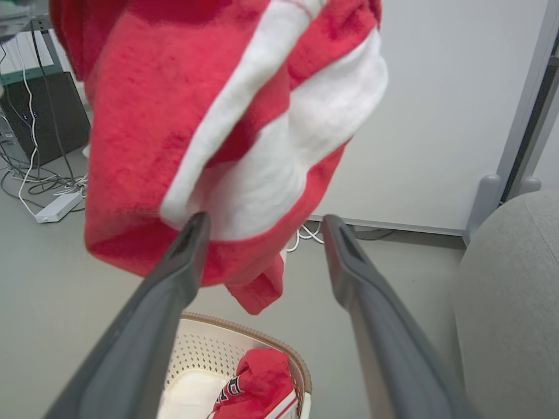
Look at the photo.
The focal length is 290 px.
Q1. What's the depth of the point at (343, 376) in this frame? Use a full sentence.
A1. Seen from the camera, the point at (343, 376) lies at a depth of 533 mm.

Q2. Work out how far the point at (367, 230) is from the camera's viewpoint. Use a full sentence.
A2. Along the camera's viewing axis, the point at (367, 230) is 849 mm out.

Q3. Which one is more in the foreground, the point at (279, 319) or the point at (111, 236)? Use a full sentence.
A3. Between the point at (279, 319) and the point at (111, 236), the lens is nearest to the point at (111, 236).

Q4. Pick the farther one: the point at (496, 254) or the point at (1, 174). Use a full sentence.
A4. As for the point at (496, 254) and the point at (1, 174), the farther away is the point at (1, 174).

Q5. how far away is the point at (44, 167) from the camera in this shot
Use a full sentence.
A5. The distance from the camera to the point at (44, 167) comes out to 1567 mm.

